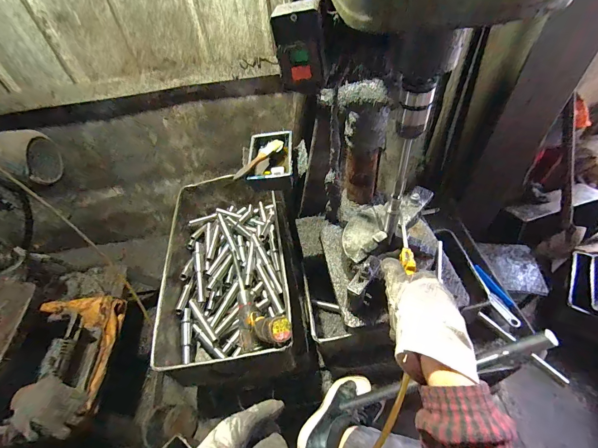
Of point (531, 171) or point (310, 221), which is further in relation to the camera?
point (531, 171)

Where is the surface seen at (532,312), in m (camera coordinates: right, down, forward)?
(1.080, 0.412, 1.427)

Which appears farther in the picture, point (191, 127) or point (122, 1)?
point (191, 127)

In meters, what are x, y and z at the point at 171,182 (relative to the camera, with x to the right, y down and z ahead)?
(-0.679, -0.221, 1.641)

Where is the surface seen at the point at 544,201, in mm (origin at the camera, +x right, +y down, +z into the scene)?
(1170, -109, 1470)

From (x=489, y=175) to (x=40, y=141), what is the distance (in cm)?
150.8

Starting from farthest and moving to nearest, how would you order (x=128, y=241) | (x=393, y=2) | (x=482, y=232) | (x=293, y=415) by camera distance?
(x=128, y=241) → (x=482, y=232) → (x=293, y=415) → (x=393, y=2)

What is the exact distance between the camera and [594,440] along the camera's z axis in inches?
45.59

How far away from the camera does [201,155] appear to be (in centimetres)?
152.9

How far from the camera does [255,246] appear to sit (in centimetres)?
91.6

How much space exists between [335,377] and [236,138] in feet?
3.60

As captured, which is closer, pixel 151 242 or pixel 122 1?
pixel 122 1

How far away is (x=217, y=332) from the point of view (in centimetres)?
83.7

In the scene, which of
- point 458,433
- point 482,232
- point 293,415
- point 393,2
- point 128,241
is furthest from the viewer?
point 128,241

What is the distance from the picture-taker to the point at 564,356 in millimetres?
1382

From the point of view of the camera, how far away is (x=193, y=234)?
1.02m

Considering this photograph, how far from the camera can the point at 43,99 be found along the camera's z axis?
118.7 cm

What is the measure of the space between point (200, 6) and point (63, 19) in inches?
17.33

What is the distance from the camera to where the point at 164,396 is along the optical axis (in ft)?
4.29

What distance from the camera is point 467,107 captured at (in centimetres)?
133.7

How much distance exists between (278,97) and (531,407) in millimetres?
1638

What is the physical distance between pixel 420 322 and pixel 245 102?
1.24 m

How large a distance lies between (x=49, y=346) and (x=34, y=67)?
0.96 m
